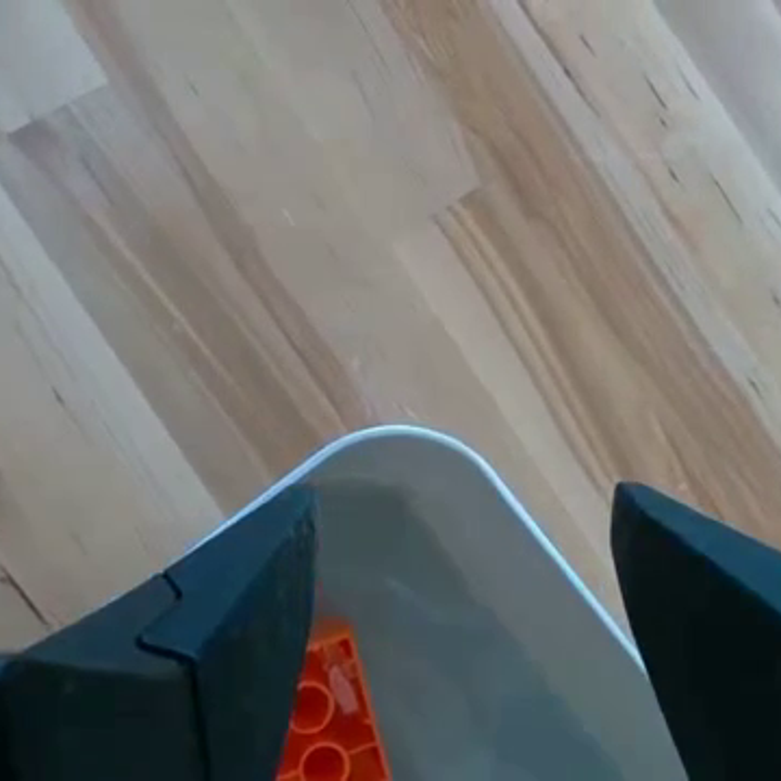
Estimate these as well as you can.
lateral correction for the orange block at (324, 717): Left
wrist cam up-down from the tool axis to the orange block at (324, 717): Down by 0.093 m
the orange block at (324, 717) z distance from camera: 0.190 m
